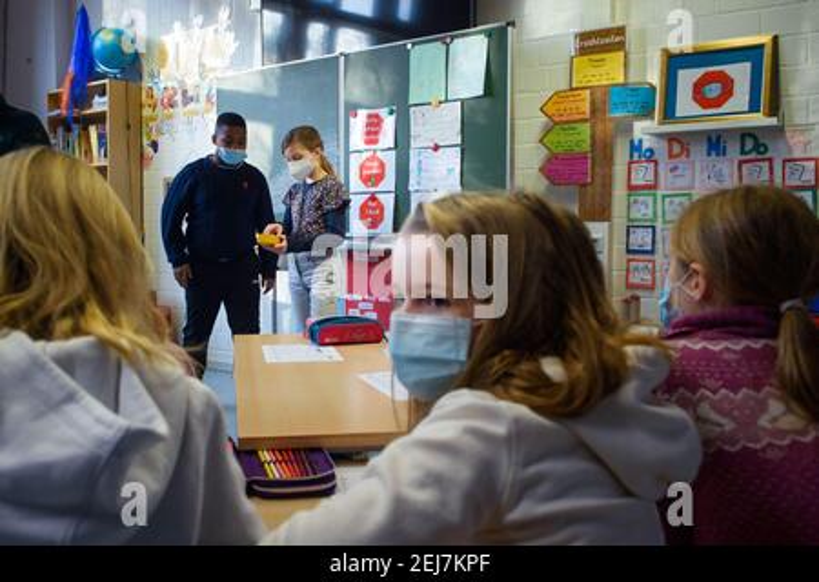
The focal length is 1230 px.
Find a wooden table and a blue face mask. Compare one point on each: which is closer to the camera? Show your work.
Wooden table: at (313, 399), depth: about 255.8 cm
Blue face mask: at (428, 351), depth: about 182.1 cm
Depths: 182.1 < 255.8
Closer to the camera: blue face mask
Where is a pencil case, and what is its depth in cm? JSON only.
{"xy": [286, 471], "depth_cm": 213.8}
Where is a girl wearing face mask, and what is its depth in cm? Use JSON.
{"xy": [512, 395], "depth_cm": 159.4}
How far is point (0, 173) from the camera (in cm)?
176.1
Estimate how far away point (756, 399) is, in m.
1.878
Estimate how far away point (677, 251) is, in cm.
204.3
